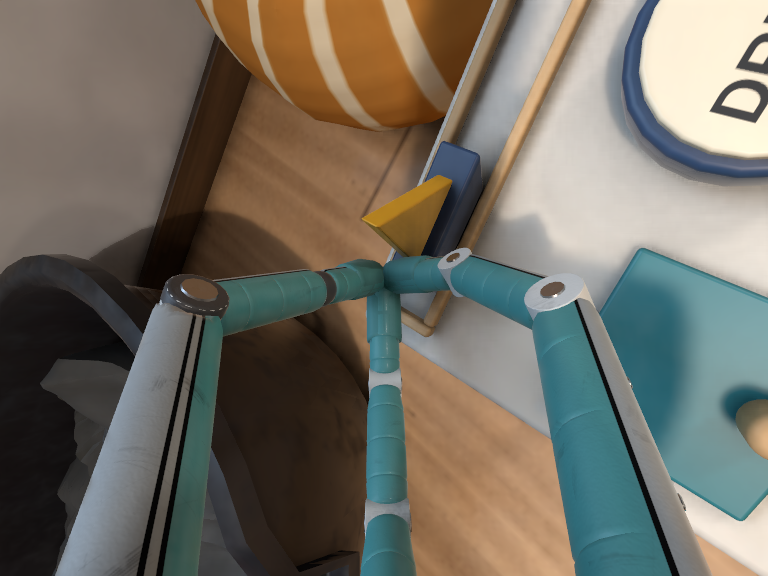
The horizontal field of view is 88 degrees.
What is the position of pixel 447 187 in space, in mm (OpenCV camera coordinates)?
(26, -42, 166)

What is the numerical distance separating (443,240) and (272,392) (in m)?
0.269

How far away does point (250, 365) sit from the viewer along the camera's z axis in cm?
38.2

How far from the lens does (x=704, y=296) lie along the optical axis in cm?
14.3

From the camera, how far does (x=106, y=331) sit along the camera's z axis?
0.565 metres

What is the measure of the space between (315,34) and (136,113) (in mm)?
352

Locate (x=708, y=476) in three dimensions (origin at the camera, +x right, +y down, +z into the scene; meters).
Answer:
(0.119, 0.069, 0.147)

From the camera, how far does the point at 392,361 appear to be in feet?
0.534

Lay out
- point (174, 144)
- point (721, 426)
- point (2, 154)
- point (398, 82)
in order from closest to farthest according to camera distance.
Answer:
1. point (721, 426)
2. point (398, 82)
3. point (2, 154)
4. point (174, 144)

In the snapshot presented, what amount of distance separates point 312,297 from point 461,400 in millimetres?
387

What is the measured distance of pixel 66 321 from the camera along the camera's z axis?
1.664ft

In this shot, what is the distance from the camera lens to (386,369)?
0.161m

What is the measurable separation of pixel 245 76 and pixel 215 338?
627mm

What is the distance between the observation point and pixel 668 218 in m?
0.152

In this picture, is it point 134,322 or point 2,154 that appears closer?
point 134,322

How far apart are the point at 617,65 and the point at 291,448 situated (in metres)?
0.349

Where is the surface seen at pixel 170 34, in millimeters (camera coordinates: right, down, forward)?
(-268, -319, 502)

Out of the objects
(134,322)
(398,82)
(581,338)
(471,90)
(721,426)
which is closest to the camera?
(581,338)

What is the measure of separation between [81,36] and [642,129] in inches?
22.28

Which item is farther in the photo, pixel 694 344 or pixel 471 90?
pixel 471 90

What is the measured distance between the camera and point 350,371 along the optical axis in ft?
1.811

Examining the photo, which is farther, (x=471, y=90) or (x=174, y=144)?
(x=174, y=144)

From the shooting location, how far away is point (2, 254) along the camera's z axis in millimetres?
510
